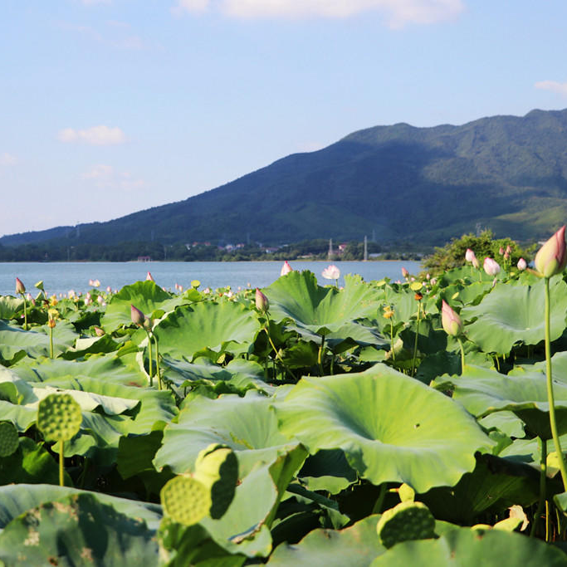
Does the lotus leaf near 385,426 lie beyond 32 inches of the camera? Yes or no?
yes
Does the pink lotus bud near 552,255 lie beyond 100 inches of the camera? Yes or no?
no
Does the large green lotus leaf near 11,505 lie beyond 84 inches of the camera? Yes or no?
no
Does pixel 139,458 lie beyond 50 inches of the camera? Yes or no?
yes
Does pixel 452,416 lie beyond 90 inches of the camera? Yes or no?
no
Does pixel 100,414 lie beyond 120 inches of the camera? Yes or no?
no
